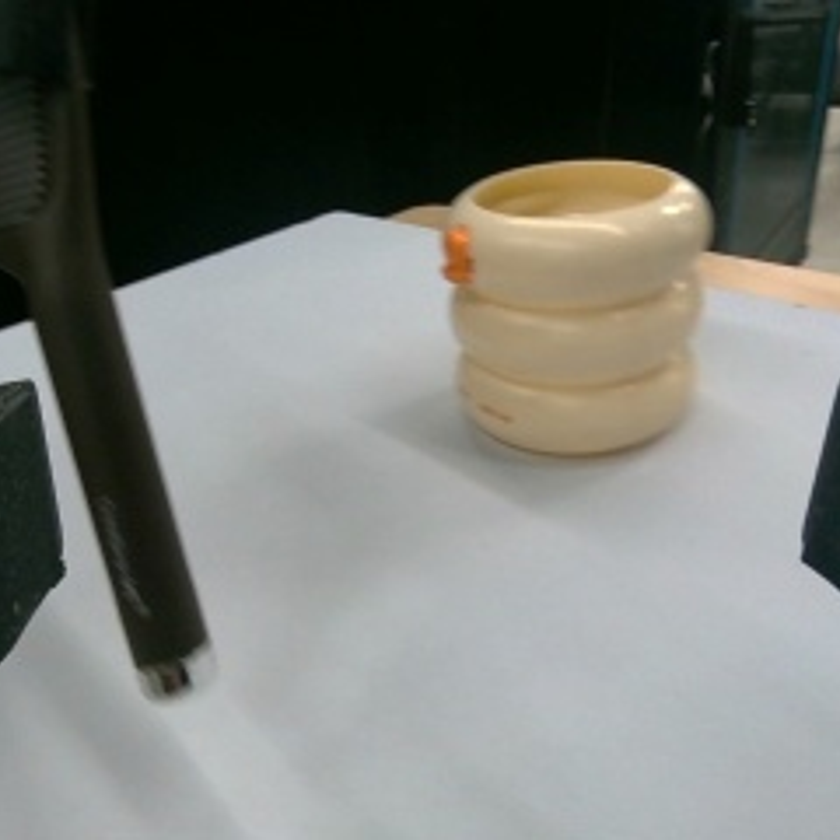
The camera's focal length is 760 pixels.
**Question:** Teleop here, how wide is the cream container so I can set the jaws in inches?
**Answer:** 3.7

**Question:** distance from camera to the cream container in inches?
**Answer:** 10.8

